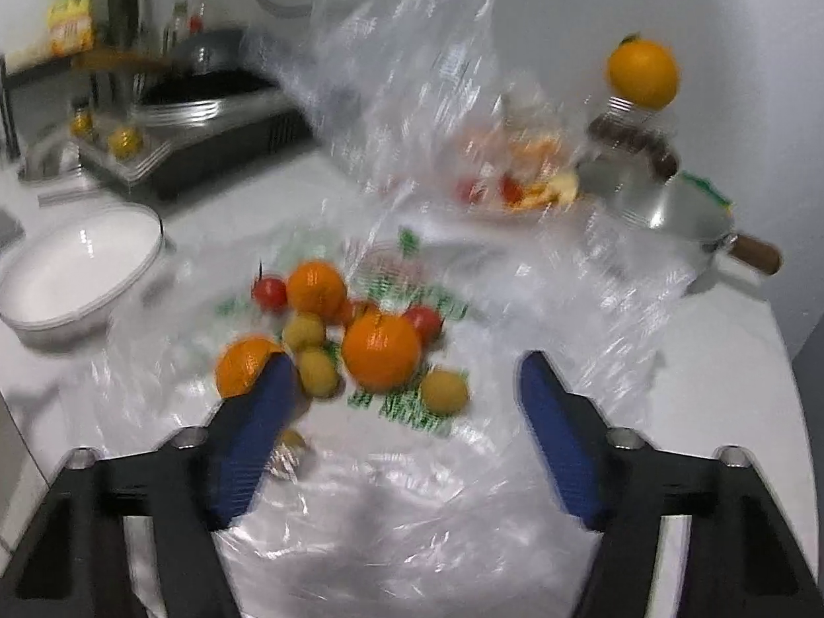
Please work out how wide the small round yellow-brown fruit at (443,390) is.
26 mm
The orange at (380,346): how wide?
43 mm
